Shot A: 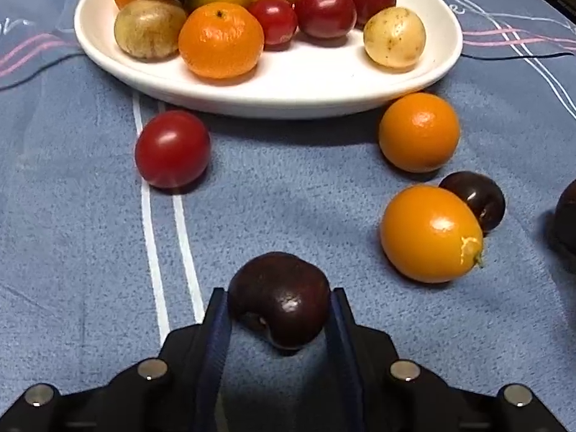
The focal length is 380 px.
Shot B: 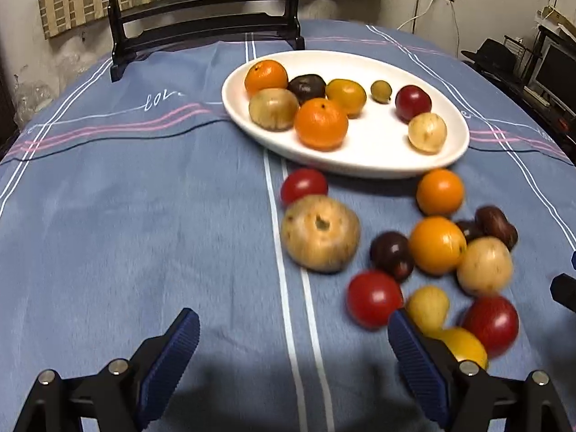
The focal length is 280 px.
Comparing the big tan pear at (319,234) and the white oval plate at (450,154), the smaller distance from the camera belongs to the big tan pear.
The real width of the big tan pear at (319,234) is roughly 4 centimeters.
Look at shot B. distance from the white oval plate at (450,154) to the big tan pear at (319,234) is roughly 14 centimeters
